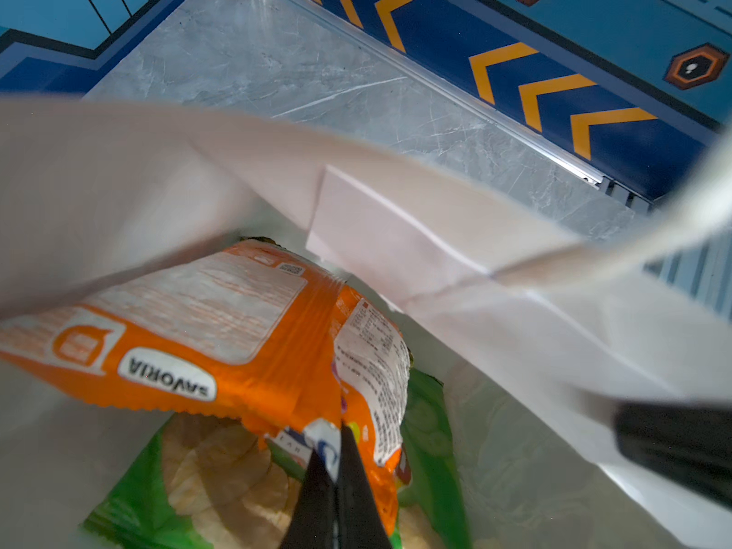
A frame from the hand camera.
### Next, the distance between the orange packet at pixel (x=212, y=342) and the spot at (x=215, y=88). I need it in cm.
43.4

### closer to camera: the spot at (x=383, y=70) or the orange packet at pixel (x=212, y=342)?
orange packet at pixel (x=212, y=342)

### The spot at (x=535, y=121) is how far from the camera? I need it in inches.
19.7

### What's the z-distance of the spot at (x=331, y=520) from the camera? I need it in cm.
6.2

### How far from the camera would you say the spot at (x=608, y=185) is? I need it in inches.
19.0

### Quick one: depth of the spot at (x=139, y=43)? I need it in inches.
15.5

